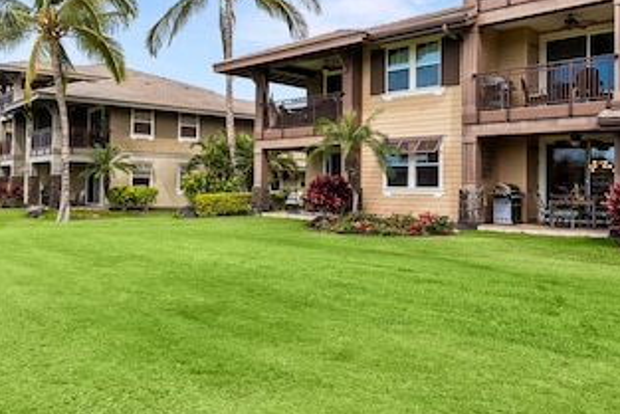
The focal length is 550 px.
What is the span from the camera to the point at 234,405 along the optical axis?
4045 millimetres

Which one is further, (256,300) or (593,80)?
(593,80)

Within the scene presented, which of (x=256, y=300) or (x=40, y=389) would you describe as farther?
(x=256, y=300)

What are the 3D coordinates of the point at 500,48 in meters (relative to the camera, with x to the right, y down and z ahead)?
(5.69, -4.88, 17.41)

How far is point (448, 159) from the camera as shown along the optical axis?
1709 cm

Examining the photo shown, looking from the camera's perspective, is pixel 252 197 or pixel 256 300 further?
pixel 252 197

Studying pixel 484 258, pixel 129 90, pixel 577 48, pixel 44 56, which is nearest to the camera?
pixel 484 258

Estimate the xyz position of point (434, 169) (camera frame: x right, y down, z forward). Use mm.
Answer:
(3713, -1198, 17459)

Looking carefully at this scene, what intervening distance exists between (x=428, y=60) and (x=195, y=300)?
515 inches

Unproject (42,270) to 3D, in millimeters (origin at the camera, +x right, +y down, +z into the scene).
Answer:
(-4509, 1056, 8928)

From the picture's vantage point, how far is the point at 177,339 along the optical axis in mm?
5497

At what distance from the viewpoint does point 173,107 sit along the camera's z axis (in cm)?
2831

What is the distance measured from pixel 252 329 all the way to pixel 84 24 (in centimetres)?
1854

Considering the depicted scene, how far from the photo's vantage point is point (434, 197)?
57.1 feet

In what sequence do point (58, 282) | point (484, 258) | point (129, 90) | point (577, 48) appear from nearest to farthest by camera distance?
point (58, 282) → point (484, 258) → point (577, 48) → point (129, 90)

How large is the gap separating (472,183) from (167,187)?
696 inches

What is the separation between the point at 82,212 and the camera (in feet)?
76.9

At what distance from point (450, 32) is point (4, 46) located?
55.6 ft

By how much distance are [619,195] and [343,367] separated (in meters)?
9.99

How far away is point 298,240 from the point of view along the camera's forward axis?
13.3 m

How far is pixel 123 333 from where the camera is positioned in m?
5.63

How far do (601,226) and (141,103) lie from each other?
20.7m

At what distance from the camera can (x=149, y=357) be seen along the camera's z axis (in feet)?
16.3
